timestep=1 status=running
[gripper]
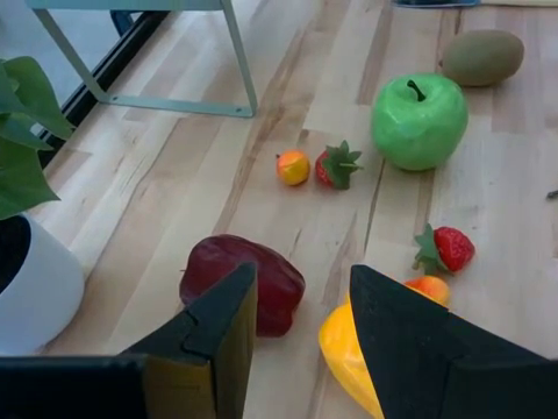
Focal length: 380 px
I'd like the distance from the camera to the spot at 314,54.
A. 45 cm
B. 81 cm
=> A
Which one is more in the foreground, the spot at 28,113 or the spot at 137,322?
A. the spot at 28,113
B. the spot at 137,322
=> A
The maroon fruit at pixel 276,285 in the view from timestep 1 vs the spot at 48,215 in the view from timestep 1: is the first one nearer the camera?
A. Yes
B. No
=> A
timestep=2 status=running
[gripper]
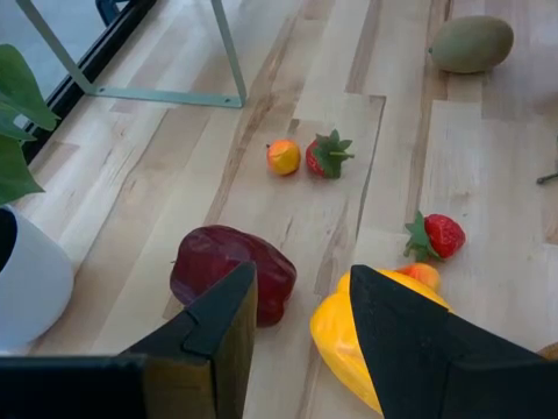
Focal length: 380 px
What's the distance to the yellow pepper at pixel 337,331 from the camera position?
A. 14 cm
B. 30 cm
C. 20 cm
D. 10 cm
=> C
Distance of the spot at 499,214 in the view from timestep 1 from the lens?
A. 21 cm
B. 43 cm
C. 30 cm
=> C
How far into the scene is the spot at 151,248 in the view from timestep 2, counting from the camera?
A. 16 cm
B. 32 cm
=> B
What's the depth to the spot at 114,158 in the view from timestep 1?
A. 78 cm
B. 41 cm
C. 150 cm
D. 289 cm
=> B
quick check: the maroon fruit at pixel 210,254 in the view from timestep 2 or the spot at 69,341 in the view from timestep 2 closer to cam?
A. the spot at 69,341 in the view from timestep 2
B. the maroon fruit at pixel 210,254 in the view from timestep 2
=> B
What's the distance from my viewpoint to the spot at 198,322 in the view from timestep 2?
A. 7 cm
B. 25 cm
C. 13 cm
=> A
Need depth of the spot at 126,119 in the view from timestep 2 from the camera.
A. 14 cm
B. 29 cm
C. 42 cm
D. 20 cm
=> C
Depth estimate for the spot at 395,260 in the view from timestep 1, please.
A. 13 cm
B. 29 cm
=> B
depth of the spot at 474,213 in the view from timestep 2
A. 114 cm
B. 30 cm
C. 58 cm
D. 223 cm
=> B
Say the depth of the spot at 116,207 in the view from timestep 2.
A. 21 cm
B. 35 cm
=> B
